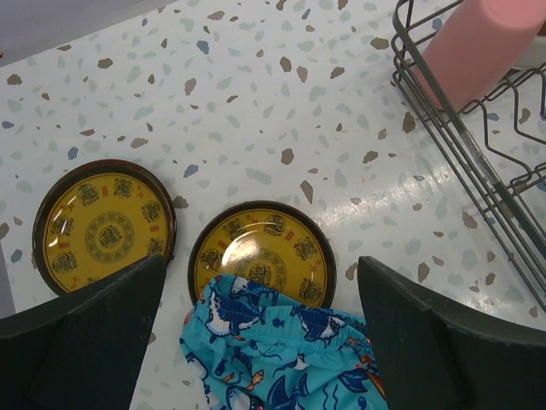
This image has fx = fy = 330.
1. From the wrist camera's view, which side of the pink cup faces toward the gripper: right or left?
left
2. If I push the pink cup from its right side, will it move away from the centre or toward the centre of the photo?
toward the centre
